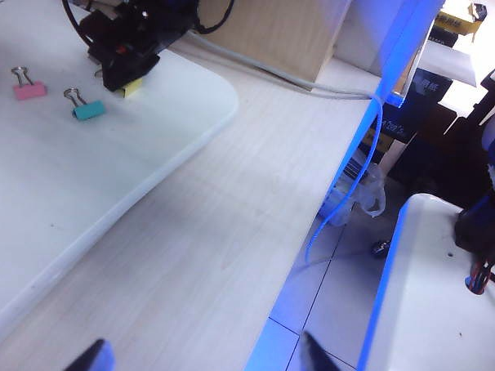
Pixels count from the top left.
Q1. Which side of the jaws is the pink binder clip located at (33, 89) on in the picture, left or right?
A1. left

Q2. Does pushing the gripper 40 centimeters ahead make its fingertips undershoot the pink binder clip located at (33, 89)? Yes or no?
A2. no

Q3. are the fingers sitting to the right of the teal binder clip located at (85, 110)? Yes or no?
A3. yes

